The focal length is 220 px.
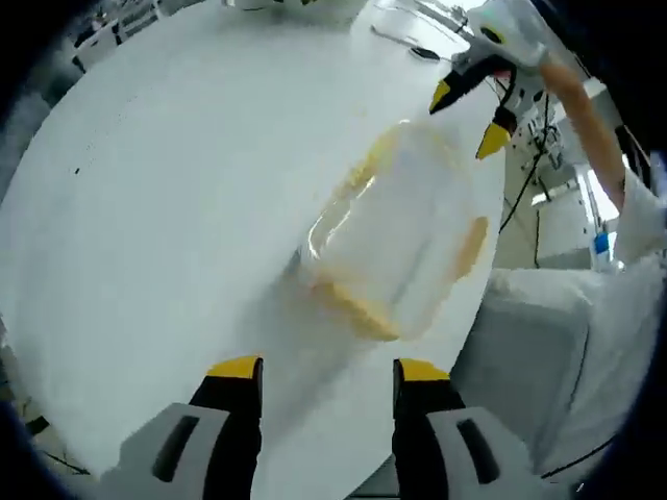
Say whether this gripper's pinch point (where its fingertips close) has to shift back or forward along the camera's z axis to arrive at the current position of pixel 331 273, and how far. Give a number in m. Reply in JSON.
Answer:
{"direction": "forward", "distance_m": 0.082}

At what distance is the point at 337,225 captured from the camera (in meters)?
0.215

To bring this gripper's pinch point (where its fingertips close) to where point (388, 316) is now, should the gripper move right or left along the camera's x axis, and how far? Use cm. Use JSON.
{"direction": "right", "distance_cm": 6.1}

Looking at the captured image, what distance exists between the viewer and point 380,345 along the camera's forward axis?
0.681 feet

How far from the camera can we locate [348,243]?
0.215m

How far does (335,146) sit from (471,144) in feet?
0.902

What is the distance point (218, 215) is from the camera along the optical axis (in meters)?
0.189

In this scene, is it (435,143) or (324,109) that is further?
(435,143)

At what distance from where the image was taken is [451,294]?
0.239 m

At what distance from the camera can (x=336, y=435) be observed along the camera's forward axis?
0.180m

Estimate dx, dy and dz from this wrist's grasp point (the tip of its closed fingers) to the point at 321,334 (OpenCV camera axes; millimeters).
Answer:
(-6, 21, 71)

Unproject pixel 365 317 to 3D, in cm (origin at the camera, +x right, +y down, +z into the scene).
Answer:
(3.4, 5.8, 20.8)

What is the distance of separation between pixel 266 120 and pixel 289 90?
0.225 ft

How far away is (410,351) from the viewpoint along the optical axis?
0.704ft

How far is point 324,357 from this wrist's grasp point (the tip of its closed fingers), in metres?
0.081

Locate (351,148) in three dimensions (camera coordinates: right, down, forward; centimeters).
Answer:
(2.5, -12.7, 23.4)

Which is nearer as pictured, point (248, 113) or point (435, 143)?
point (248, 113)

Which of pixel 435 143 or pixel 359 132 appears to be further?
pixel 435 143

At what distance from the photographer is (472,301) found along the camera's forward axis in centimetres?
24.7

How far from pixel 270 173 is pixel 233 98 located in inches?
5.42

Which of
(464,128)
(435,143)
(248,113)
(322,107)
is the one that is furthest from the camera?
(464,128)

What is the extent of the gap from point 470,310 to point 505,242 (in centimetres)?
177.7

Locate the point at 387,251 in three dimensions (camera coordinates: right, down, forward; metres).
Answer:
(0.059, -0.006, 0.224)

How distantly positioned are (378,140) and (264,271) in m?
0.208

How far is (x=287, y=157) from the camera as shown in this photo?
214mm

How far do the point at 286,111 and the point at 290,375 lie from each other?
0.291 metres

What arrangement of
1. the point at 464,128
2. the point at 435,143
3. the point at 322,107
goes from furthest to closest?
the point at 464,128 → the point at 435,143 → the point at 322,107
